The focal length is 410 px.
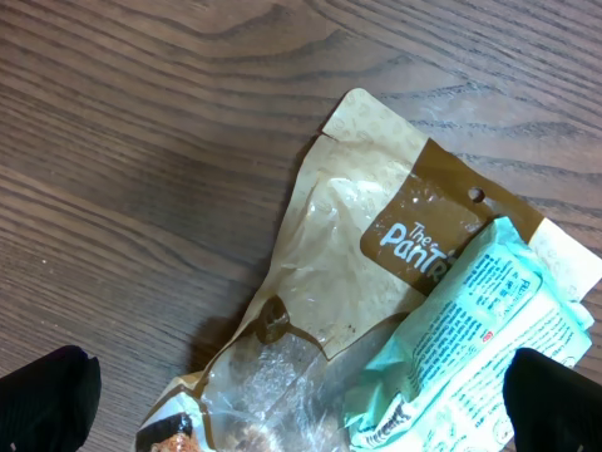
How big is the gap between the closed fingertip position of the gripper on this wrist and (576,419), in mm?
57

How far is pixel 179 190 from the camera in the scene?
0.673ft

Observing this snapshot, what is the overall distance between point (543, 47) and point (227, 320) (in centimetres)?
20.1

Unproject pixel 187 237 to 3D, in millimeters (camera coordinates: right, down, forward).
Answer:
(-59, 6, 211)

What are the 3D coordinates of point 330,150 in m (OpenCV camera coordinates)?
(0.013, -0.035, 0.187)

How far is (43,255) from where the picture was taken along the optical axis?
21.7 centimetres

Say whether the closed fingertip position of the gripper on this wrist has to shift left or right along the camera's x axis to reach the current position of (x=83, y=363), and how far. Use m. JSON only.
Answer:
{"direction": "left", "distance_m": 0.045}

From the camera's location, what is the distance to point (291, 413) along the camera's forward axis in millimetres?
192

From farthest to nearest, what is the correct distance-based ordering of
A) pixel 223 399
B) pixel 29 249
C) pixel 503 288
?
pixel 29 249
pixel 223 399
pixel 503 288

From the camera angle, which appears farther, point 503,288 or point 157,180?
point 157,180

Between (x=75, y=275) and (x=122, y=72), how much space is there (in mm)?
111

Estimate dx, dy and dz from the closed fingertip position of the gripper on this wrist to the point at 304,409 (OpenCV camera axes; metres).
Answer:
(0.006, 0.053, 0.096)

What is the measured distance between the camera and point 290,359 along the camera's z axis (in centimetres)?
18.5

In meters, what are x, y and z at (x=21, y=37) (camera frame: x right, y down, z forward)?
(-0.136, -0.092, 0.191)

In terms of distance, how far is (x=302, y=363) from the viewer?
0.185m

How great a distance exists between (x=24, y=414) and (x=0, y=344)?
0.208m

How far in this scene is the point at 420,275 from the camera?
0.191m

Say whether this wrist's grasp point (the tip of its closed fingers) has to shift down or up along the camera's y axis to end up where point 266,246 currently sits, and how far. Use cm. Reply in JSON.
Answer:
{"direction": "up", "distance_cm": 2.3}

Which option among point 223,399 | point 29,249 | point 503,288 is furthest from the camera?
point 29,249

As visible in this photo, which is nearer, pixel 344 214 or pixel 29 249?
pixel 344 214

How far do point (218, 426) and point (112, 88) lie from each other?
176 mm

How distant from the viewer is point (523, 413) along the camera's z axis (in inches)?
3.46

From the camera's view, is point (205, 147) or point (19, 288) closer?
point (205, 147)

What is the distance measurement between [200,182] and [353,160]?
3.05 inches

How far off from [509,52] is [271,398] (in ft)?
0.630

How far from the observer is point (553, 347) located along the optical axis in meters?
0.182

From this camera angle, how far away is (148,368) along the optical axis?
0.230 metres
